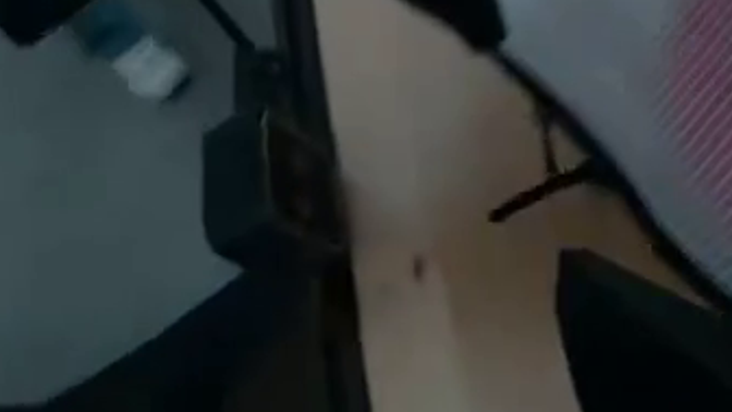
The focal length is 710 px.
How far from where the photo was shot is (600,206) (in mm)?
222

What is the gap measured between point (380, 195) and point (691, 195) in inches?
4.15

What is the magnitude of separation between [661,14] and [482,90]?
0.066 m

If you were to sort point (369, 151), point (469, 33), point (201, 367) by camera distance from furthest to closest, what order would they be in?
point (369, 151), point (469, 33), point (201, 367)

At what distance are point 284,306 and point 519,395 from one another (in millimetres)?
146

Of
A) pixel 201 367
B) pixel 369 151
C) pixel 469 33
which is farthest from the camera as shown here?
pixel 369 151

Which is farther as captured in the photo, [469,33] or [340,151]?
[340,151]

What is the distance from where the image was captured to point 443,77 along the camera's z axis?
268 mm

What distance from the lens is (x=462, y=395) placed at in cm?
21.9

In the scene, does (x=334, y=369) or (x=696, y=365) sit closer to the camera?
(x=696, y=365)

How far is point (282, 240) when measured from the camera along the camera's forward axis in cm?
22.6

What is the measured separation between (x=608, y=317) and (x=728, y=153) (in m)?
0.147

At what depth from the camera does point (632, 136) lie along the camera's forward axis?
0.225m

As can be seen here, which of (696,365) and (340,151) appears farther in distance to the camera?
(340,151)

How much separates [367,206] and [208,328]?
18.6 cm

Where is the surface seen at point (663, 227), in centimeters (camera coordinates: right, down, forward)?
(8.9, 0.6, 21.1)

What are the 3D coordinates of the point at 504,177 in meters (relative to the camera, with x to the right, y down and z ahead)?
(0.047, -0.010, 0.241)

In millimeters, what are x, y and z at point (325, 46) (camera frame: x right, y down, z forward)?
(-17, -69, 304)

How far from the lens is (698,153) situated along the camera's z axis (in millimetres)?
213

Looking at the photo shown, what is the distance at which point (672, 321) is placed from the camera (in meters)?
0.080

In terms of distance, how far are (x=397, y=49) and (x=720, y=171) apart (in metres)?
0.131

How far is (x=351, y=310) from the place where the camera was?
0.819 ft

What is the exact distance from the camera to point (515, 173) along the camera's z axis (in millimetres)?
240
